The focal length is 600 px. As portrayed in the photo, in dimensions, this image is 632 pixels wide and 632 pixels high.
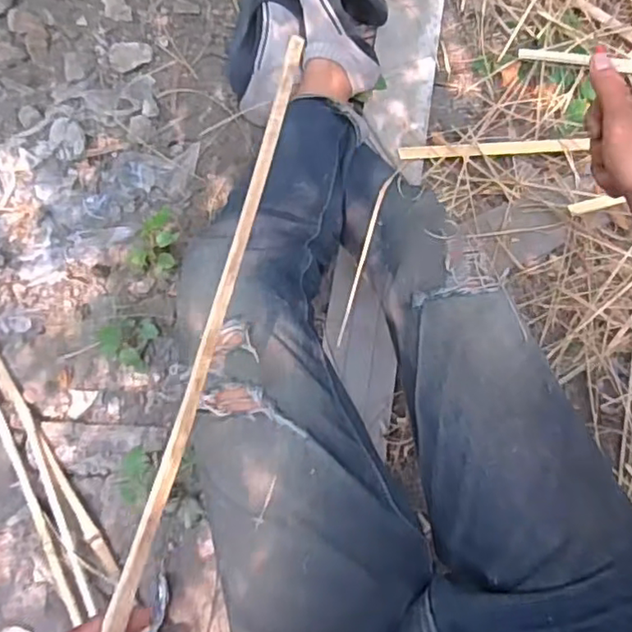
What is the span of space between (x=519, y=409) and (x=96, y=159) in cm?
78.7

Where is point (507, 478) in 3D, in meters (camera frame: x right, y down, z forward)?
(0.167, 0.135, 0.512)

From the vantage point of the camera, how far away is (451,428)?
1.826ft

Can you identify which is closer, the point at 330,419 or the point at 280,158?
the point at 330,419

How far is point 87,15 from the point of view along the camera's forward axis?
1.036 metres

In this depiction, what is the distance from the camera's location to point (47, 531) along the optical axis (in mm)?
886

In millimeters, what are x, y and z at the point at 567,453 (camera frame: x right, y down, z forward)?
(219, 116, 505)

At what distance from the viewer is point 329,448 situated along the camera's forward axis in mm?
544

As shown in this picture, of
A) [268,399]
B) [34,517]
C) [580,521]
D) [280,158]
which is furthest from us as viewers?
[34,517]

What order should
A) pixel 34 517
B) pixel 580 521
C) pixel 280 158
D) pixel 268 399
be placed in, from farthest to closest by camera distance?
pixel 34 517
pixel 280 158
pixel 268 399
pixel 580 521

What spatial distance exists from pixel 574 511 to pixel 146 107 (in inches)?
34.34

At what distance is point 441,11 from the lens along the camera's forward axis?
963mm

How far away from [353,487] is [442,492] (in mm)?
84

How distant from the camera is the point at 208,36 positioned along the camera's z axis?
1.029 meters

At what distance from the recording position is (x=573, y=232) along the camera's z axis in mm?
821

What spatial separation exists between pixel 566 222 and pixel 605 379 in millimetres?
230

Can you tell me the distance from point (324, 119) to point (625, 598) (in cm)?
60.0

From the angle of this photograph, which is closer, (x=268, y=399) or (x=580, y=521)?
(x=580, y=521)

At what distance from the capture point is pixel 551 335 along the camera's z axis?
2.658 ft

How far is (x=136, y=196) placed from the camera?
98.8cm

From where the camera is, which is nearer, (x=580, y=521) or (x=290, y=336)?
(x=580, y=521)

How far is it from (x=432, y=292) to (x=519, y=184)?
377 millimetres

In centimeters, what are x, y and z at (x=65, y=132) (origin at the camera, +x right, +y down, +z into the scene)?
(-38.5, -30.2, 102.2)
